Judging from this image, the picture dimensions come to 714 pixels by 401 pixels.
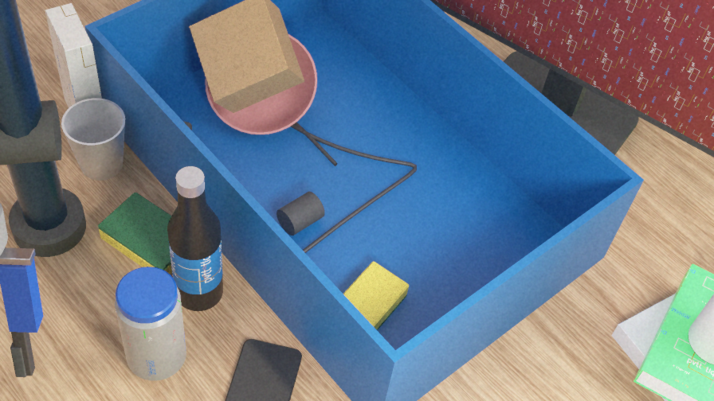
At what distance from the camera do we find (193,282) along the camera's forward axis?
1.176 metres

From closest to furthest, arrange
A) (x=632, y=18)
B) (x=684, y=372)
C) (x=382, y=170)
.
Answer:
(x=684, y=372) < (x=632, y=18) < (x=382, y=170)

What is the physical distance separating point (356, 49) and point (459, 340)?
0.564m

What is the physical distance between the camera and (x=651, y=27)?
1.264m

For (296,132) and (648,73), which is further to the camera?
(296,132)

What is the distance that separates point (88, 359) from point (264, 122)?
420 millimetres

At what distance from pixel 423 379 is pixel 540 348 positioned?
0.183 m

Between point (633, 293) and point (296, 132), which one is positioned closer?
point (633, 293)

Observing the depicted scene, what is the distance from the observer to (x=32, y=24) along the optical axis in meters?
1.497

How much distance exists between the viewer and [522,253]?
1.319 m

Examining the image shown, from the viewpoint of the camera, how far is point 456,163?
4.597 ft

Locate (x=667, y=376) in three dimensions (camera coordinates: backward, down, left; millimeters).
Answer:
(-1161, 205, -361)

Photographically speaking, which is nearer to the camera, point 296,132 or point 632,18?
point 632,18

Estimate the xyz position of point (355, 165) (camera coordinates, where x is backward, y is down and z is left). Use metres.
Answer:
(-1.384, -0.049, 0.003)

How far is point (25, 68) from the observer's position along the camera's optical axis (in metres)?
1.038

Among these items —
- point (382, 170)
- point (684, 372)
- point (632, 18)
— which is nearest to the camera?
point (684, 372)

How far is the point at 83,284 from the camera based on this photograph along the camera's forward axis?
1.238m

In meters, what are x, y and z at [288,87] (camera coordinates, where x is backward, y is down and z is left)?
(-1.356, -0.154, 0.093)

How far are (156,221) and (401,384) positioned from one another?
0.393 m

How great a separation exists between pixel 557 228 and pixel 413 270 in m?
0.213

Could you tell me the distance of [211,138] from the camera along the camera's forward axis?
139.0 centimetres

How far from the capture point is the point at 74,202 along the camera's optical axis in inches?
49.90

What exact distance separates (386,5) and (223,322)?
0.515 m
